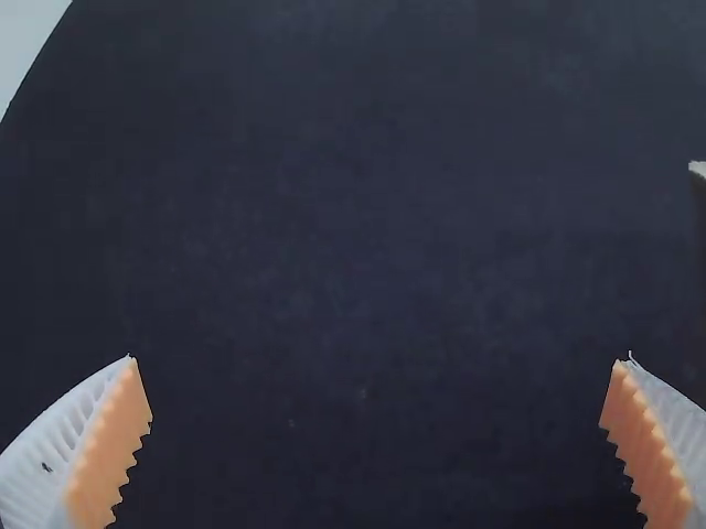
What's the straight distance from the spot at pixel (306, 111) over to the spot at pixel (117, 103) (inches)?
Answer: Roughly 5.7 in
Depth check: is the spot at pixel (516, 38) in front of the spot at pixel (117, 103) from the camera's point of view?
Answer: No
In terms of depth, which comes first from the camera: the spot at pixel (306, 111) or the spot at pixel (429, 304)?
Answer: The spot at pixel (429, 304)
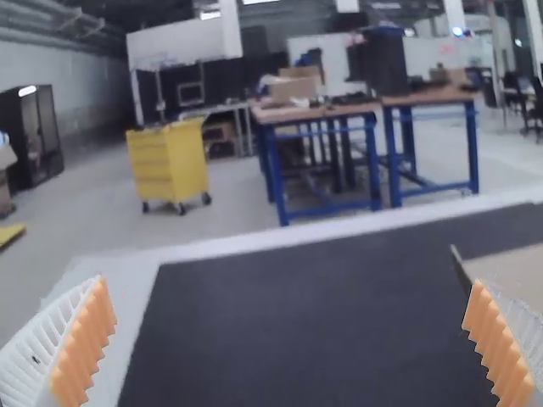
What's the straight distance from the spot at pixel (189, 194) over to the spot at pixel (131, 361) (inches)?
Answer: Roughly 168.8 in
Depth check: is the spot at pixel (305, 179) in front of the spot at pixel (522, 32) from the camera's point of view?
Answer: Yes
In terms of depth, which comes first from the camera: the spot at pixel (131, 361) or the spot at pixel (504, 181)?
Answer: The spot at pixel (131, 361)
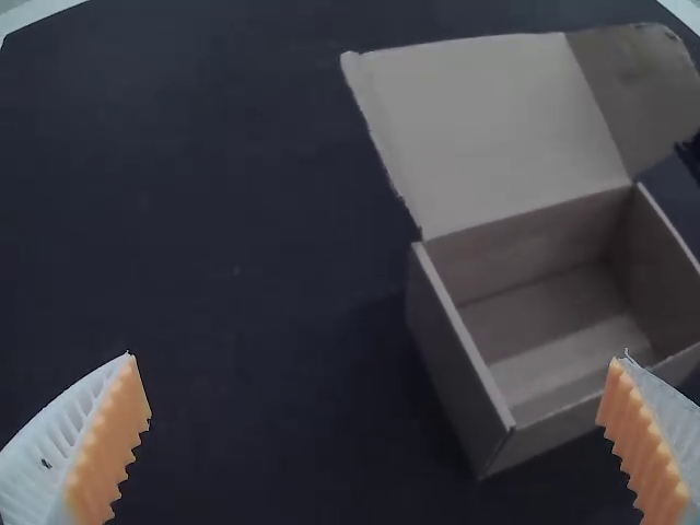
What's the straight distance from the spot at pixel (310, 120) over to the spot at pixel (314, 480) (inches)?
Answer: Roughly 13.1 in
Depth check: is the spot at pixel (561, 142) in front of the spot at pixel (146, 179) from the camera's point of view?
Answer: Yes
In terms of depth, which comes first from the camera: the spot at pixel (214, 196) or the spot at pixel (314, 480)?
Answer: The spot at pixel (314, 480)
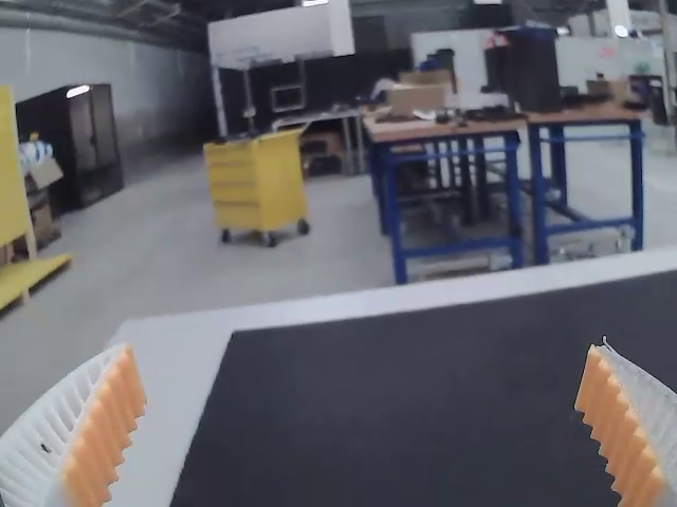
What's the straight distance from the spot at pixel (326, 270) over to the spot at pixel (574, 23) (inches)?
Answer: Roughly 244.0 in
Depth check: is the spot at pixel (237, 357) in front of the spot at pixel (66, 85) from the camera's point of view?
Answer: Yes
In terms of depth, which comes first from the camera: the spot at pixel (349, 88) or the spot at pixel (277, 133)?
Answer: The spot at pixel (277, 133)
